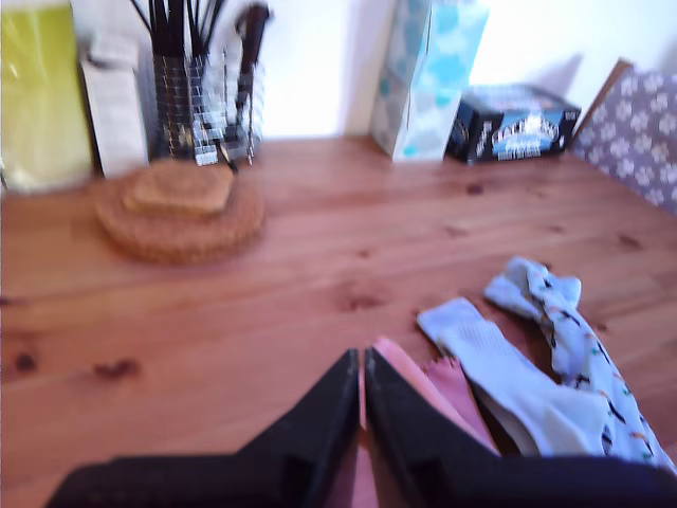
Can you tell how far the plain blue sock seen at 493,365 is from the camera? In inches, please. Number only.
16.9
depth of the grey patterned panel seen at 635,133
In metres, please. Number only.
0.879
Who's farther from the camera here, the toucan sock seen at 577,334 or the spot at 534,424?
toucan sock seen at 577,334
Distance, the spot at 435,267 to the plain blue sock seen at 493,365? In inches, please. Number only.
6.8
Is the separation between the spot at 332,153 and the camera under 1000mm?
Yes.
